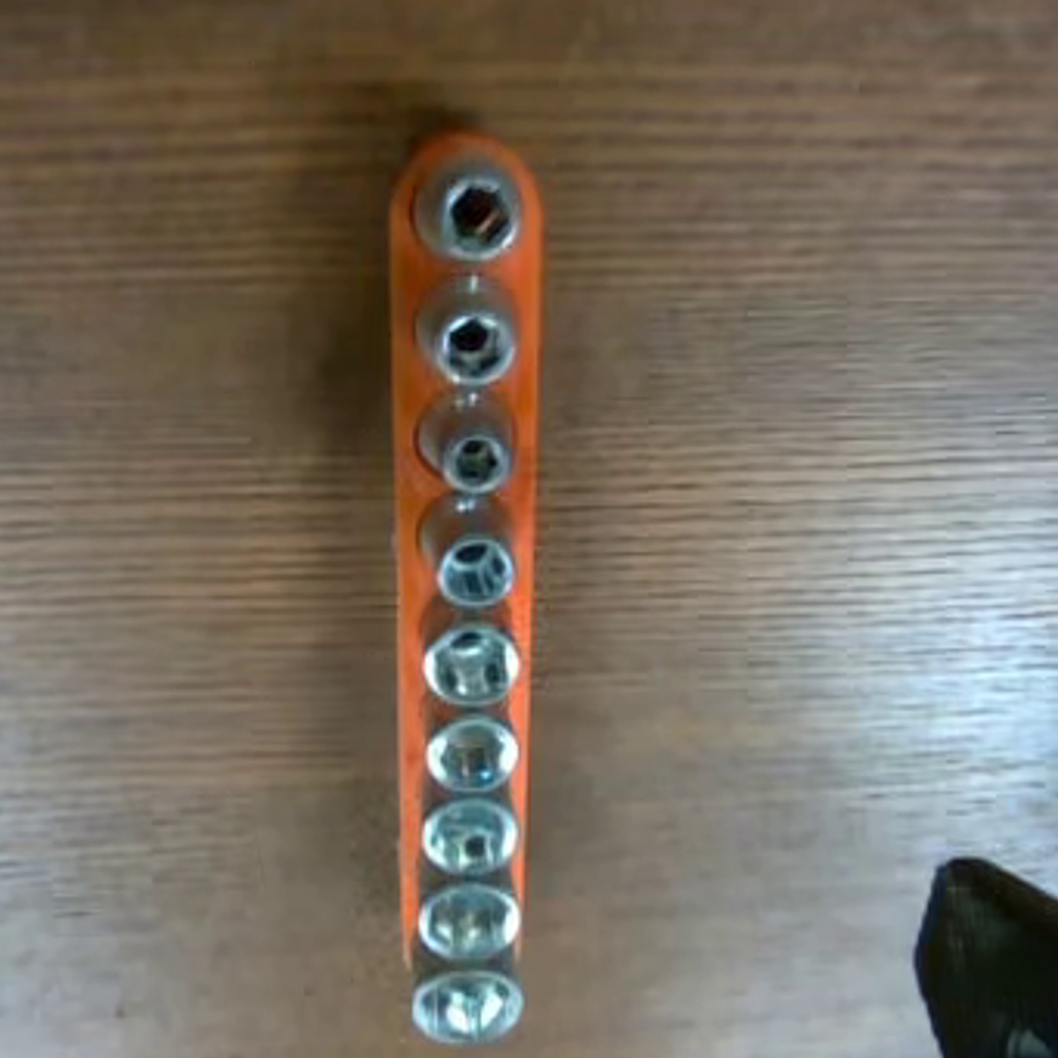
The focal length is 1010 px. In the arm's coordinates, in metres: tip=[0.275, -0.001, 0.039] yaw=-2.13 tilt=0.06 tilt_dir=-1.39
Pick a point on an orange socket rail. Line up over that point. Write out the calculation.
Orange socket rail: at (473, 591)
Spot straight below the gripper: (436, 732)
Error right in the picture ≈ 0.004 m
Error up in the picture ≈ 0.019 m
Picture right, in the arm's axes = (cos(yaw), sin(yaw)) = (cos(-2.13), sin(-2.13)) = (-0.531, -0.848)
Picture up, in the arm's axes = (-sin(yaw), cos(yaw)) = (0.848, -0.531)
Move = error right × picture right + error up × picture up = 0.004 × (-0.531, -0.848) + 0.019 × (0.848, -0.531) = (0.014, -0.013) m
Goal = tip + move = (0.275, -0.001) + (0.014, -0.013) = (0.289, -0.014) m
Distance to move = √(0.014² + (-0.013)²) = 0.019 m
Already lined up (within 0.02 m)? 0.019 < 0.02, so yes
